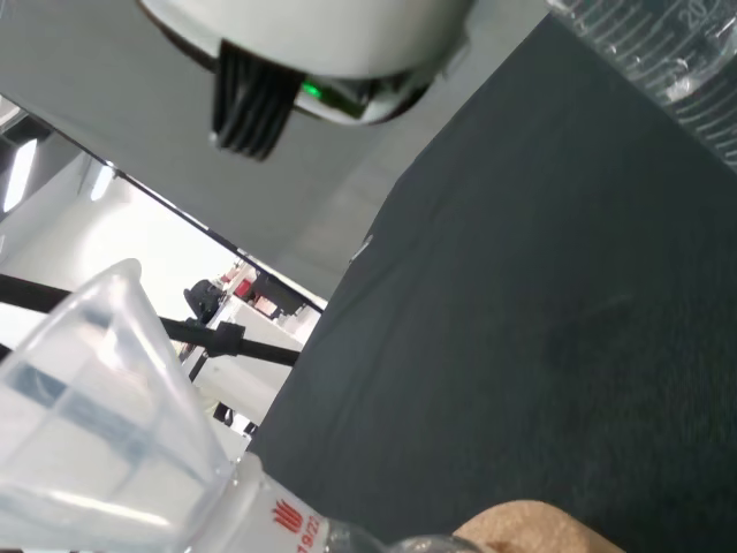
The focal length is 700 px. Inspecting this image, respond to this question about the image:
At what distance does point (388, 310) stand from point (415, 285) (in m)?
0.032

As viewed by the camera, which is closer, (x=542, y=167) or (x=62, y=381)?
(x=62, y=381)

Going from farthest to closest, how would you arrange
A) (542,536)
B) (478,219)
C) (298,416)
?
(298,416), (478,219), (542,536)

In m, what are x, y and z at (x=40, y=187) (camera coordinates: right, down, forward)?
(-2.577, -0.707, 5.538)

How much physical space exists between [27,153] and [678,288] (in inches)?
242.29

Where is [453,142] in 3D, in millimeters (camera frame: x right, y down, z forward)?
(87, -145, 750)

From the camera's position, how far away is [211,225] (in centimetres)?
218.5

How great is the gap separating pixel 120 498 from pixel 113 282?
0.037 m

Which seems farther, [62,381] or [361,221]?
[361,221]

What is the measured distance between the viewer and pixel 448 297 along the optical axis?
416 millimetres

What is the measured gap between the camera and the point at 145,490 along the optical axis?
0.399 feet

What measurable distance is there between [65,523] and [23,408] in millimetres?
22

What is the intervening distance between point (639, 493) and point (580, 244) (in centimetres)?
14.3

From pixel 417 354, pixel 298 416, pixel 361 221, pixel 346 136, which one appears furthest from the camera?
pixel 361 221

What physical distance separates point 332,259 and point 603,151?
1792 mm

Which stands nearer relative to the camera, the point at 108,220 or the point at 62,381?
the point at 62,381

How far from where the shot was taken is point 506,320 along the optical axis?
0.318 metres

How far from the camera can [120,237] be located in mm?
5463

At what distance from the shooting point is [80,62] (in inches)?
71.05

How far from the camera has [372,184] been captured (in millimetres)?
1835

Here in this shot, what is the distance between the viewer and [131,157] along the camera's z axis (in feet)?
6.704

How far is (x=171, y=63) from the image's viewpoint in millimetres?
1714

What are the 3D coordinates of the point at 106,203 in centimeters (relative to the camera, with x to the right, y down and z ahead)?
(-206.6, -58.2, 552.5)
